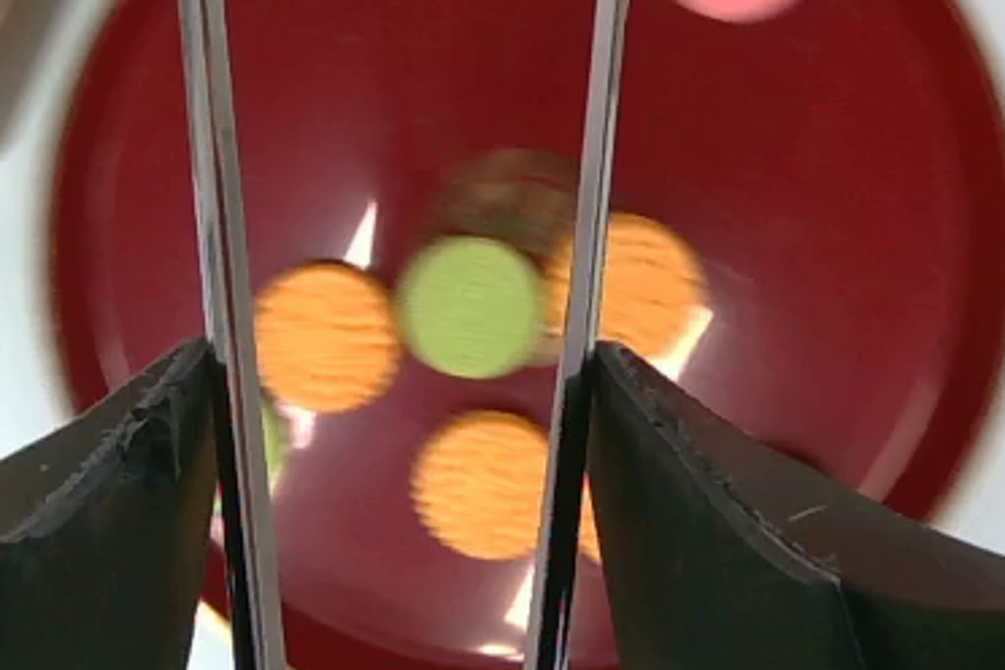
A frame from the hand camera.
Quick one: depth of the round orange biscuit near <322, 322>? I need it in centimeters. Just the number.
33.7
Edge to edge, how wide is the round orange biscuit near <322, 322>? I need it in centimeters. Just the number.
4.5
